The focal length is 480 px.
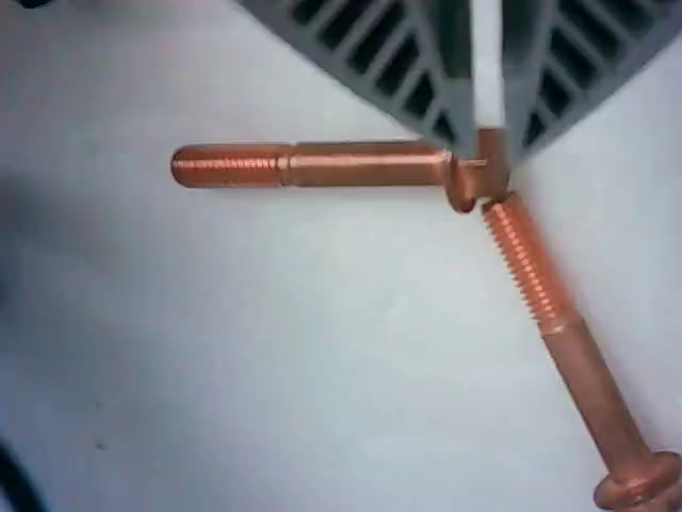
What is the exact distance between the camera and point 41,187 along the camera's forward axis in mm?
192

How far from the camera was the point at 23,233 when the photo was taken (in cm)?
18.7

